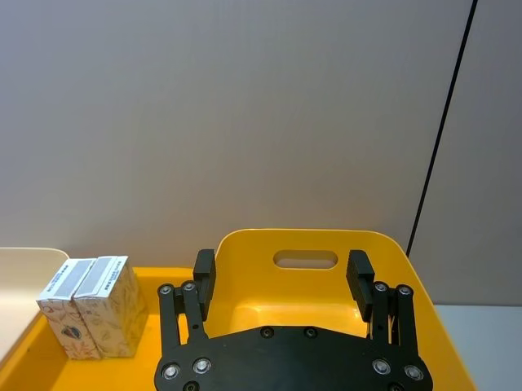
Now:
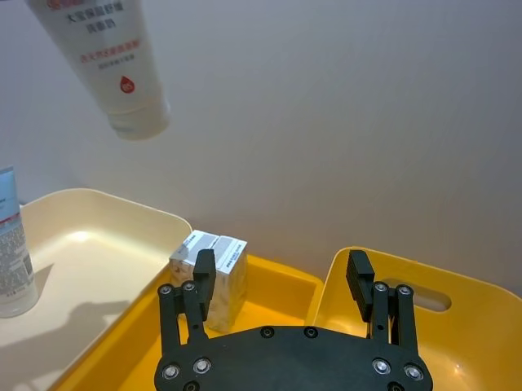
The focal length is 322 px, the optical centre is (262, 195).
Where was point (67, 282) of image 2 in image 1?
out of view
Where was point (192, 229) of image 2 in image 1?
[67, 258]
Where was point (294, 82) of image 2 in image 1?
[124, 79]
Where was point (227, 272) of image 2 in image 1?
[106, 295]
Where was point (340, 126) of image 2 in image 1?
[186, 115]
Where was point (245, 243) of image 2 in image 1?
[125, 257]
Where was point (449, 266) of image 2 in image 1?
[327, 225]
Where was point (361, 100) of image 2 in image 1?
[197, 85]
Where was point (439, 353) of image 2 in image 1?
[340, 305]
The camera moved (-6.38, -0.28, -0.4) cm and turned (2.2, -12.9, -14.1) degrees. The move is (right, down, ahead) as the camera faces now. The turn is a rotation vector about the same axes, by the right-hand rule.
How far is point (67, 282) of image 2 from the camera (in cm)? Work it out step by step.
Same point in image 1: out of view, so can't triangulate
Depth ≈ 43.9 cm
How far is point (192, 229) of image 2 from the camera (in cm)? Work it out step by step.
Same point in image 1: (67, 258)
Lens distortion: small
Without the rotation = (67, 258) rotated by (-2.2, 12.9, 14.1) degrees = (145, 227)
Disparity in x = 145 − 192 = -47 px
Pixels from centre = 145 − 262 = -117 px
Depth = (focal length × move right − pixels from centre × move ahead) / disparity = (322 × (-6.38) − (-117) × (-0.4)) / (-47) = (-2054.36 − 46.8) / (-47) = -2101.16 / (-47) = 44.7 cm
